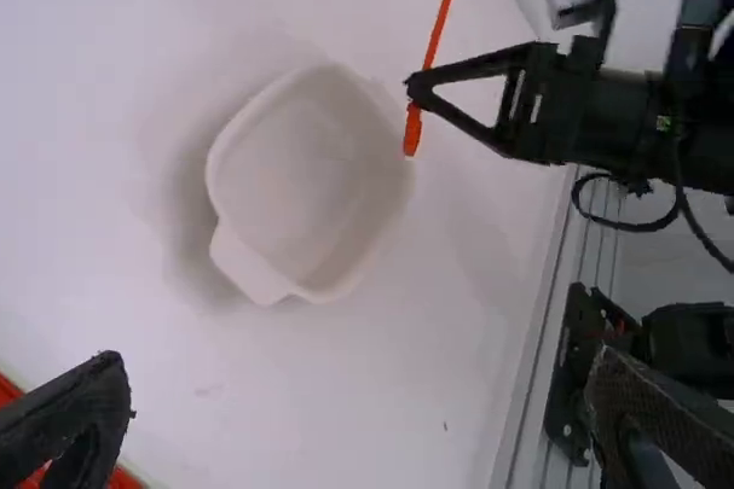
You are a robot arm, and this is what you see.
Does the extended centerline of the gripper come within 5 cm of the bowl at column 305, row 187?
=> no
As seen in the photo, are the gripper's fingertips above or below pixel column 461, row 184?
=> below
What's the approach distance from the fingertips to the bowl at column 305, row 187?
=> 28.7 cm
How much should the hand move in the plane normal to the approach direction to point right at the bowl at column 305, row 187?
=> left: 4.4 cm / down: 8.7 cm
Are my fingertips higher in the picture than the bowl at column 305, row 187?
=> no
